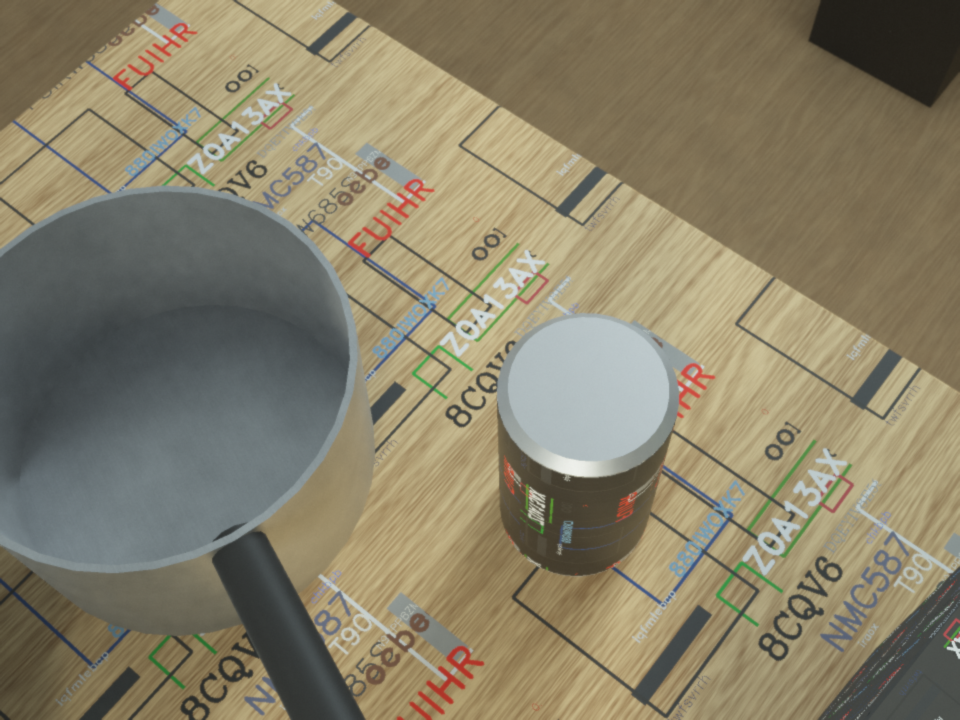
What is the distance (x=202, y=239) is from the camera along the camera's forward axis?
0.552m

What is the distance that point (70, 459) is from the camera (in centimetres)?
56.5

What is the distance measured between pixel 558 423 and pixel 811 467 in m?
0.174

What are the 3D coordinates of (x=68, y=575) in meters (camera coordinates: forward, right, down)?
(0.456, -0.152, 0.080)

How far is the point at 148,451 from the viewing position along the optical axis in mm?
566

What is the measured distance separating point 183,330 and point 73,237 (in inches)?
3.20

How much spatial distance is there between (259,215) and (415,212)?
0.125m

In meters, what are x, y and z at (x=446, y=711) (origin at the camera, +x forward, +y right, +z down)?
(0.513, -0.014, 0.146)

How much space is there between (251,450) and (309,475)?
0.112 metres

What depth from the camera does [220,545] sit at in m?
0.449

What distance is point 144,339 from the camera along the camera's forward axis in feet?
1.947

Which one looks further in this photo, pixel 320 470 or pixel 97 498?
pixel 97 498

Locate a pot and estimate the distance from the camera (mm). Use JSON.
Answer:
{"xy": [184, 422], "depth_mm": 572}

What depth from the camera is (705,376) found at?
1.907ft

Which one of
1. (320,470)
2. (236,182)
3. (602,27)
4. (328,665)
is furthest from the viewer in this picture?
(602,27)

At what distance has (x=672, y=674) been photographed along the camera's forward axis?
51.7 centimetres

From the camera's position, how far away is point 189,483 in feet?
1.832

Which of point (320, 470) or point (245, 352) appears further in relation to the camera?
point (245, 352)
